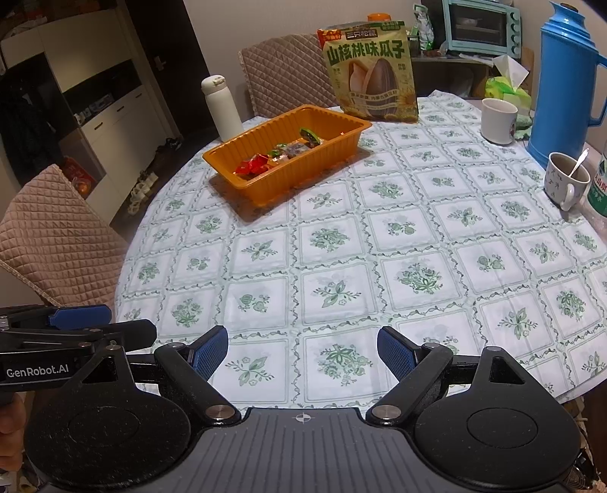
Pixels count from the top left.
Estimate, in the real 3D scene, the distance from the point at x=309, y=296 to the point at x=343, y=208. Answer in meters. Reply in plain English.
Straight-line distance, the point at x=309, y=296 to the point at x=343, y=208: 0.160 m.
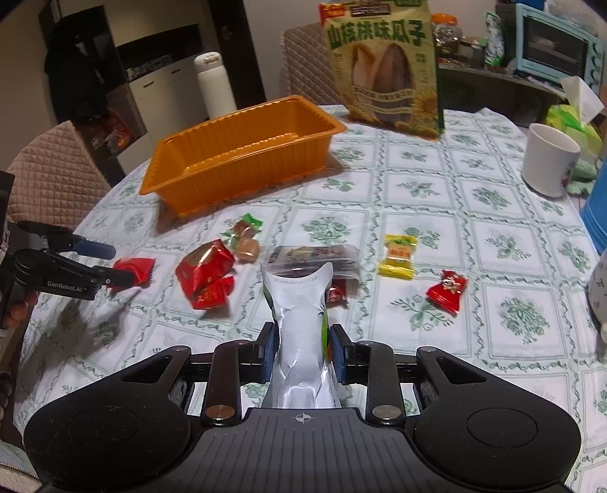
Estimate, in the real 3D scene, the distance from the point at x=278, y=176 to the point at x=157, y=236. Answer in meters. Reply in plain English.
Straight-line distance, the point at x=278, y=176 to the point at x=157, y=236: 0.185 m.
